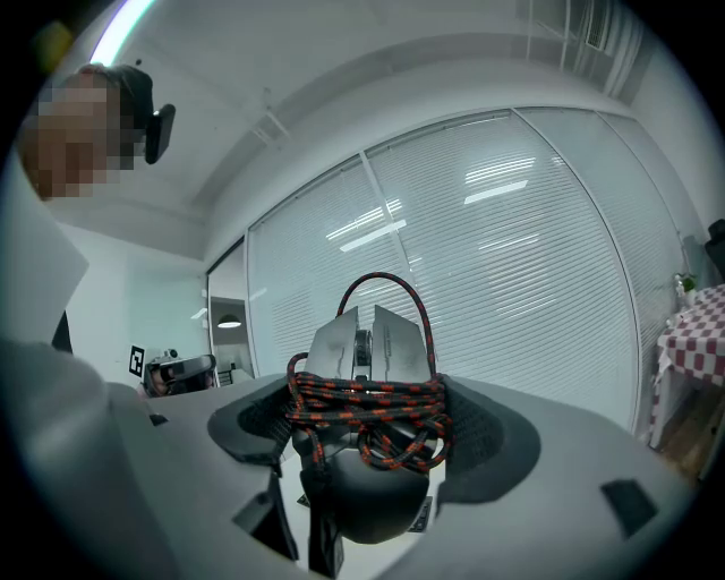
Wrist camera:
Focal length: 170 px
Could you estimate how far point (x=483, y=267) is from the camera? 68.2 centimetres.
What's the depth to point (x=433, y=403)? 8.2 centimetres.
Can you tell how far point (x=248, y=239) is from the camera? 128.8 centimetres.
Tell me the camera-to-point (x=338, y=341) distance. 10.6 centimetres.
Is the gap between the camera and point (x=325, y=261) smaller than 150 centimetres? Yes.
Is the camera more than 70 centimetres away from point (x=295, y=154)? Yes.
